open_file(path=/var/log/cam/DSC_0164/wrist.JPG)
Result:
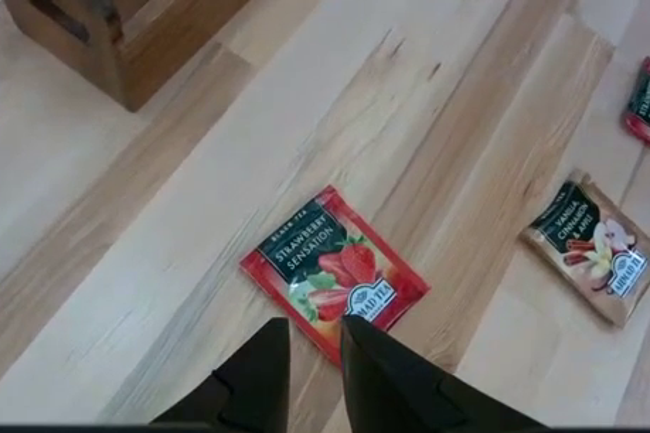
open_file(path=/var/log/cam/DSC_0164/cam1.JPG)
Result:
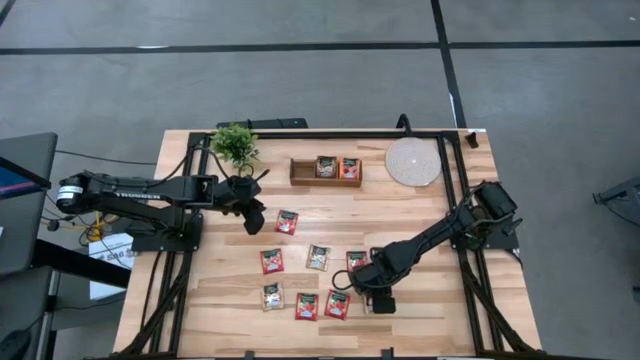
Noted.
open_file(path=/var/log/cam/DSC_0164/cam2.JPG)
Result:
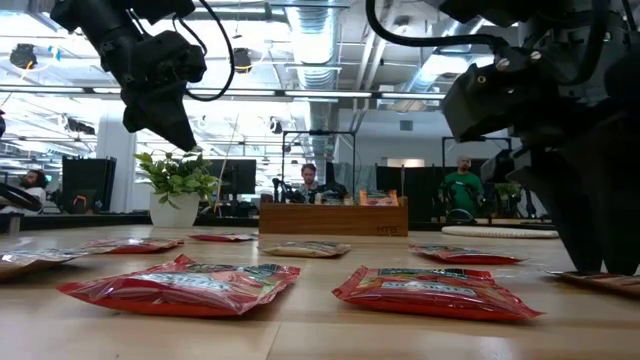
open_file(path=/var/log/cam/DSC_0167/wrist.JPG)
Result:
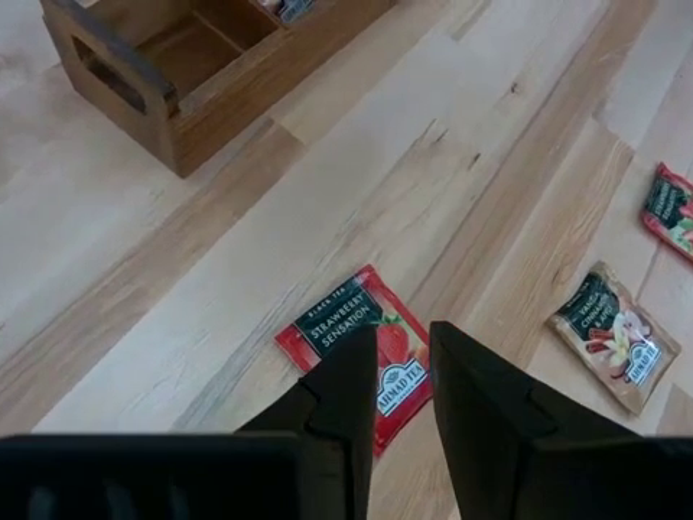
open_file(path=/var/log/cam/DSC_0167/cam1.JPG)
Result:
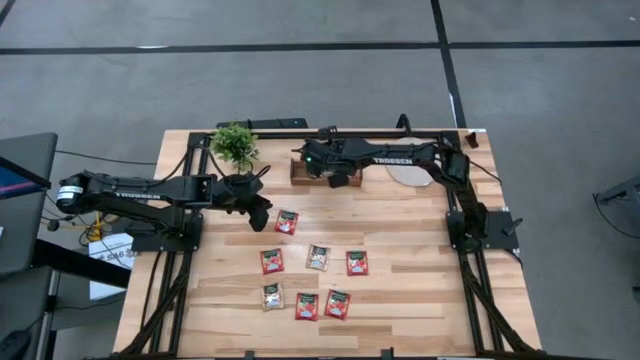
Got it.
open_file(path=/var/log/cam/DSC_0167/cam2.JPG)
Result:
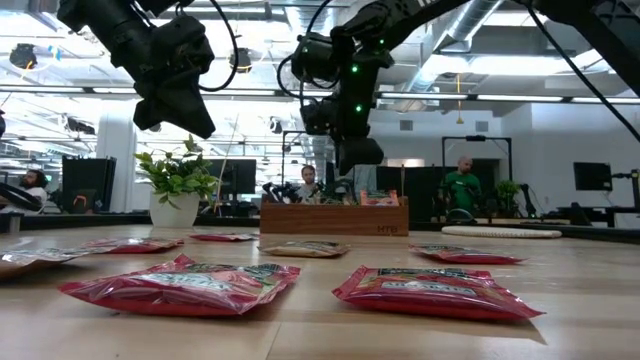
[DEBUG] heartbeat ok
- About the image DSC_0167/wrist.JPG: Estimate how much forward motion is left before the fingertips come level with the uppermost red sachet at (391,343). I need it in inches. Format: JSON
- {"answer_in": 4.7}
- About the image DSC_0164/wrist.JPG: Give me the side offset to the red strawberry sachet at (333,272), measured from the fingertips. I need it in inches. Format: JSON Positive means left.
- {"left_in": -0.7}
